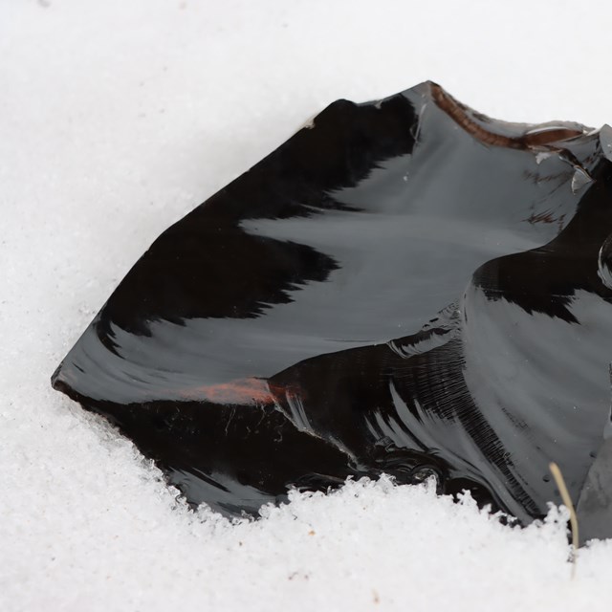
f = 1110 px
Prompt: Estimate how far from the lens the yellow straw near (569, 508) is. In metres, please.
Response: About 0.244 meters.

